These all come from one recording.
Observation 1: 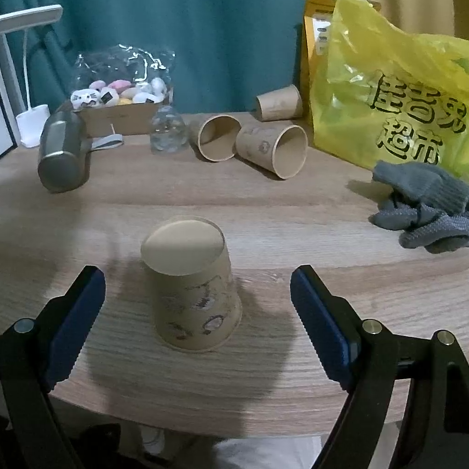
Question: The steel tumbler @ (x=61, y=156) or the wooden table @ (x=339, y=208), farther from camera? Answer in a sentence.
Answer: Checking the steel tumbler @ (x=61, y=156) against the wooden table @ (x=339, y=208), the farther from the camera turns out to be the steel tumbler.

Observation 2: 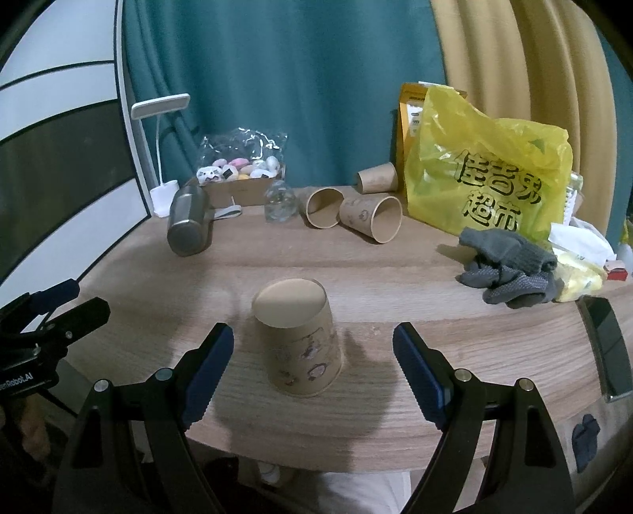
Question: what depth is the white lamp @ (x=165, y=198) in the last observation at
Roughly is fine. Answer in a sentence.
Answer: The camera depth at the white lamp @ (x=165, y=198) in the last observation is 567mm.

